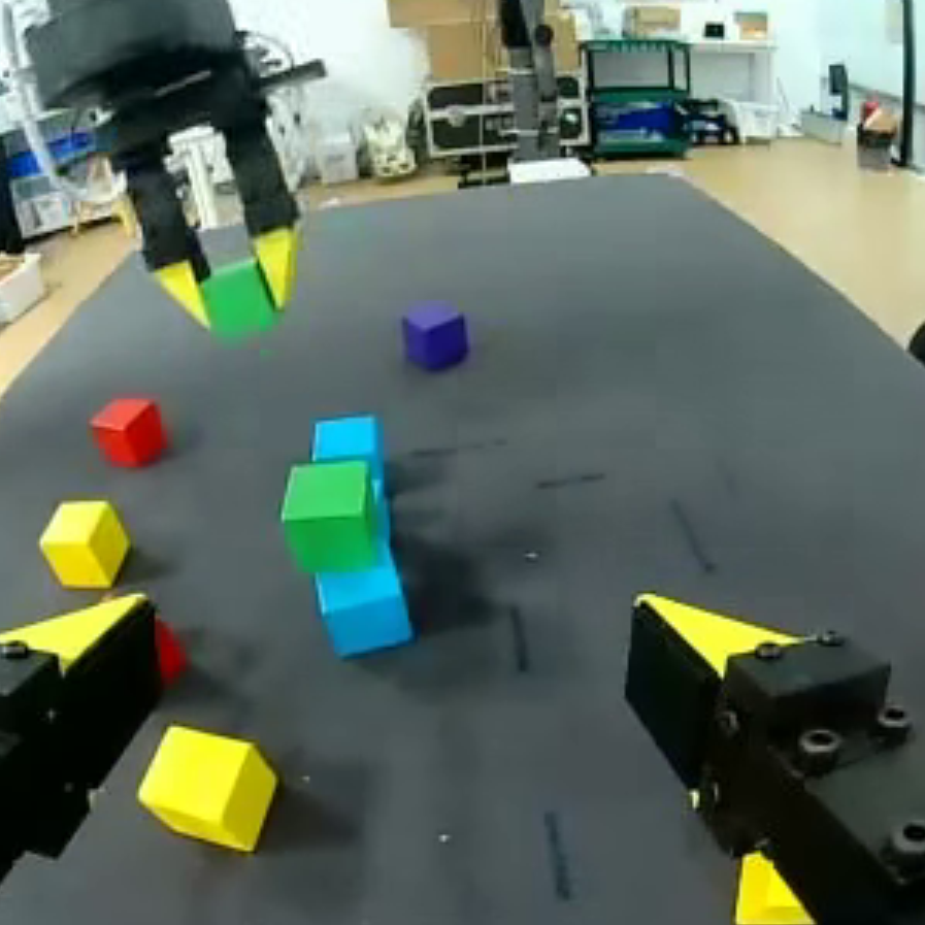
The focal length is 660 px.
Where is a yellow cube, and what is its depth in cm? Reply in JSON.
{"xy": [205, 787], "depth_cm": 16.0}
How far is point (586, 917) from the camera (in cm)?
13.6
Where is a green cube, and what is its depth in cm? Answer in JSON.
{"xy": [329, 493], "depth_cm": 23.1}
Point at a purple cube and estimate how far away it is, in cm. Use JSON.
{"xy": [434, 329], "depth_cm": 40.0}
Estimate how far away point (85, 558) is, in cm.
26.7
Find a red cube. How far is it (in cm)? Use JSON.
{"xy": [131, 437], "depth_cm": 35.0}
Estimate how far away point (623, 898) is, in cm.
13.9
